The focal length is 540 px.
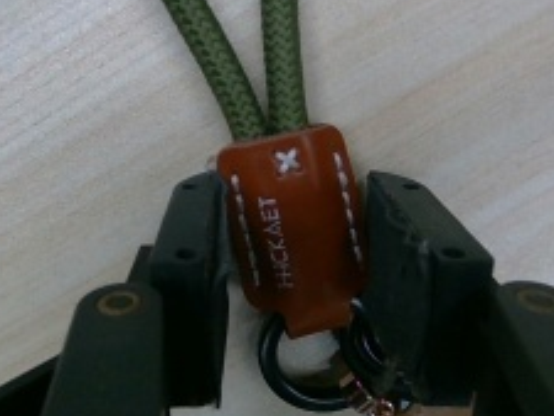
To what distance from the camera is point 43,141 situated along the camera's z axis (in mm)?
105

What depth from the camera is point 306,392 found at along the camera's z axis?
0.101m

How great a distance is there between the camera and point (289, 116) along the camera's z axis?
92mm

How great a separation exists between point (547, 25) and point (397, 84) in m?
0.032

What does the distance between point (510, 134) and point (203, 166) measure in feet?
0.207

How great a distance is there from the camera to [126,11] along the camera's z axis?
0.334 ft

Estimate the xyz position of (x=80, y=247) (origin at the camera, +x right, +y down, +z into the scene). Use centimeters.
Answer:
(-4.1, 0.8, 10.9)

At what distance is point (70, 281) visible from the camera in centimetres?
11.0

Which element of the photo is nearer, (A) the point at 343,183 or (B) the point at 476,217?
(A) the point at 343,183

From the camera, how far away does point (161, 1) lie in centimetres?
10.2

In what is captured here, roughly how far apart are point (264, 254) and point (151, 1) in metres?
0.055

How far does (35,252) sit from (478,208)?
9.2 cm

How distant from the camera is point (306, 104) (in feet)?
0.352

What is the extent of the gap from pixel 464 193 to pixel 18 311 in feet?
0.315

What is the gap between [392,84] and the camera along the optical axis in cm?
10.7

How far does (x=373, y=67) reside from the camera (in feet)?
0.350

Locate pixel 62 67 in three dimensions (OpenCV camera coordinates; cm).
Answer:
(-4.2, -2.8, 10.2)

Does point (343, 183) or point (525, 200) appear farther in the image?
point (525, 200)

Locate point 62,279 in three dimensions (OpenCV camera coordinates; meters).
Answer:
(-0.045, 0.015, 0.110)

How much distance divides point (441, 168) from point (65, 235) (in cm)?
7.9
